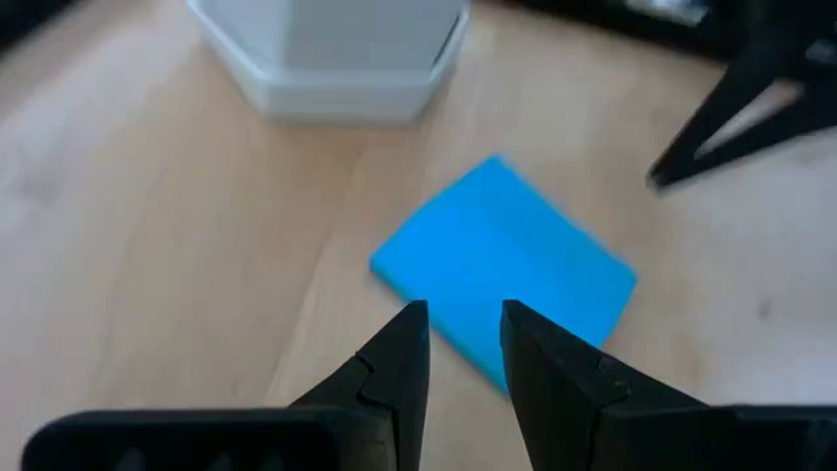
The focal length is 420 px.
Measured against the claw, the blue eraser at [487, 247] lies right.
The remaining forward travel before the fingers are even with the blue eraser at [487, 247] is 4.7 cm.
